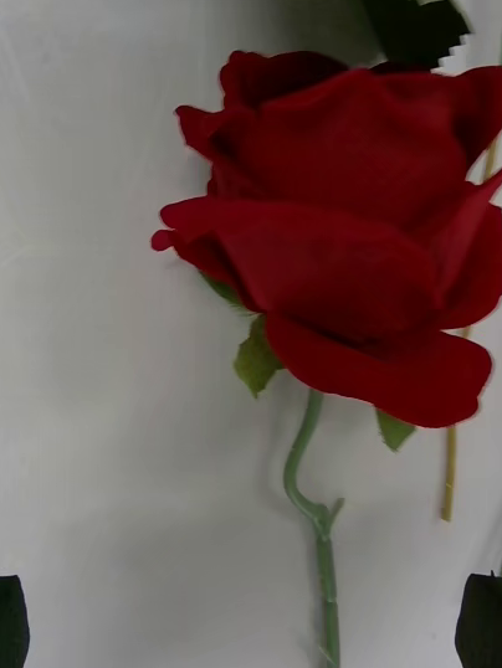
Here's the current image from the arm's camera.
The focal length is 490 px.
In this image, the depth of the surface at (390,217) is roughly 86 mm.
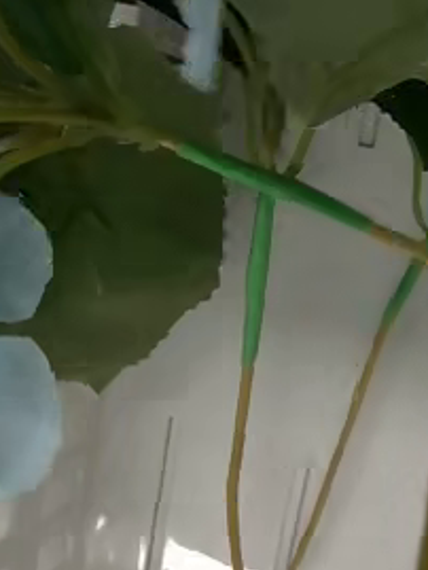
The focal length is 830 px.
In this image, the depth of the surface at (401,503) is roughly 272 mm.
